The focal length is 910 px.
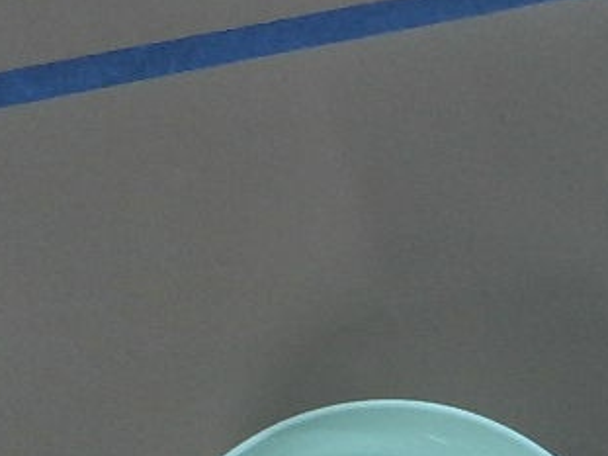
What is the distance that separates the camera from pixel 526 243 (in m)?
0.25

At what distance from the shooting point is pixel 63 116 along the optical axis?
0.814 feet

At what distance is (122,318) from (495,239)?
0.337 feet

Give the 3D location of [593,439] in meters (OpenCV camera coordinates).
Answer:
(0.078, 0.057, 0.242)

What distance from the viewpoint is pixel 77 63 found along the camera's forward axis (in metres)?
0.25

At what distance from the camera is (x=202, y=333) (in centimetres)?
24.2

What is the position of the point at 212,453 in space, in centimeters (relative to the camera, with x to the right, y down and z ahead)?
(-2.4, 5.8, 23.8)

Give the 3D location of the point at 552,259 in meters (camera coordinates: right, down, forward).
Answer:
(0.069, 0.009, 0.249)

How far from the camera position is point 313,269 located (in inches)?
9.66

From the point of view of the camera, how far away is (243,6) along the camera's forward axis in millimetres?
255

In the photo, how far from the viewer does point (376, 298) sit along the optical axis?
0.804 ft

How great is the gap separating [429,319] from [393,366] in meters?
0.02

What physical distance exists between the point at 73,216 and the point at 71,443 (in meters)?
0.06

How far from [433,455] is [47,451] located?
0.10 metres

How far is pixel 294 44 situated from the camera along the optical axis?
25.4cm

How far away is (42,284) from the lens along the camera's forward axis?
9.51 inches

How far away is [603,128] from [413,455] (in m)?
0.11

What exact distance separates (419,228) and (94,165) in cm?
8.9
